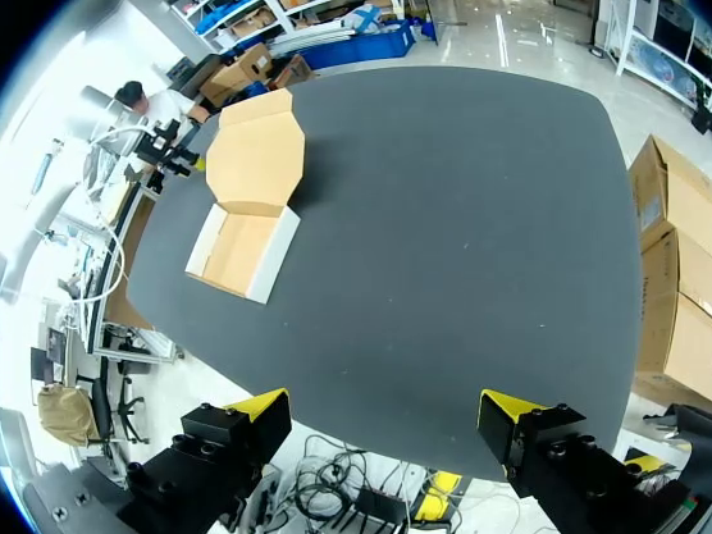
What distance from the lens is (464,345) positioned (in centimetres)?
26.9

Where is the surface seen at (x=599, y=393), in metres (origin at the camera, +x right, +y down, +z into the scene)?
(0.276, 0.138, 0.185)

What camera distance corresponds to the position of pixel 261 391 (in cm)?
34.1

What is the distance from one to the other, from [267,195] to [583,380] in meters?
0.496

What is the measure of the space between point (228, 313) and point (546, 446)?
44.8cm

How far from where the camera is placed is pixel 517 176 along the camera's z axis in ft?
1.021

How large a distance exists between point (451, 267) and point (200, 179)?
26.16 inches

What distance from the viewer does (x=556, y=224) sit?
0.271 m

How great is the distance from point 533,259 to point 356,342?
9.34 inches

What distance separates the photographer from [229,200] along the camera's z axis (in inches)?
17.43

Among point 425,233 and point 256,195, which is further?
point 256,195

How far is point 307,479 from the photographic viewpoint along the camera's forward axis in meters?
0.824

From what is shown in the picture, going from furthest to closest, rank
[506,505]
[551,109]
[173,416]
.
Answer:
[173,416], [506,505], [551,109]

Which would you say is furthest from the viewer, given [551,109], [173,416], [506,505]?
[173,416]

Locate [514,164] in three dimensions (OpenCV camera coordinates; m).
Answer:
(0.222, -0.154, 0.319)

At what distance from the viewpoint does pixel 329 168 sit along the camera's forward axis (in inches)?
17.04

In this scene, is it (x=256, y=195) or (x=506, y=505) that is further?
(x=506, y=505)

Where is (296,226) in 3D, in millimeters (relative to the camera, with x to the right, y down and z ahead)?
(-93, -64, 409)

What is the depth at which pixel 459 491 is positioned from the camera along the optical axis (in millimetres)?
691

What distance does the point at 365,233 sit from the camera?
0.362m

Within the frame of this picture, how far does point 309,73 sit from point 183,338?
2482mm

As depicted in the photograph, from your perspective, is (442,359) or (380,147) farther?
(380,147)

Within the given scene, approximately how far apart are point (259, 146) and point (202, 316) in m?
0.309
